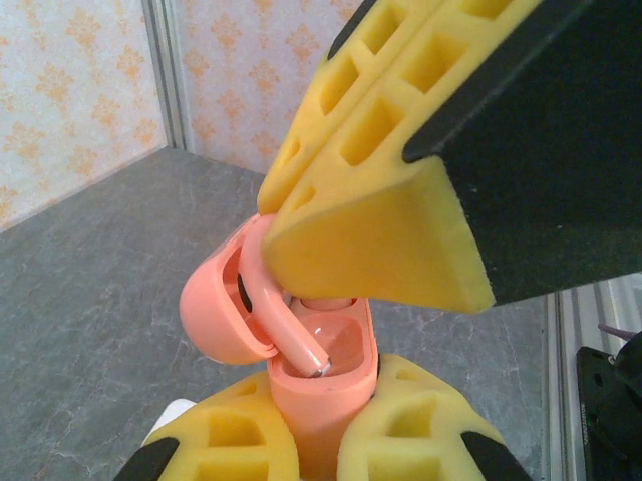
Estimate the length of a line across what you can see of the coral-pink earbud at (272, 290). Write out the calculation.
Real span ~ 2.9 cm
Endpoints: (249, 234), (307, 375)
Apparent span = sqrt((307 - 249)**2 + (375 - 234)**2) = 152 px
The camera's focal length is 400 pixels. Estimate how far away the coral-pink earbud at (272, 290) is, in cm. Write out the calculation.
Depth = focal length * real span / apparent span = 400 * 2.9 / 152 = 7.6 cm
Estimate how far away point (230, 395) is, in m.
0.08
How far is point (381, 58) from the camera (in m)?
0.07
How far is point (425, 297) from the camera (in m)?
0.06
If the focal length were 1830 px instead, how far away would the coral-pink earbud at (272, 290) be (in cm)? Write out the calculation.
Depth = focal length * real span / apparent span = 1830 * 2.9 / 152 = 34.9 cm
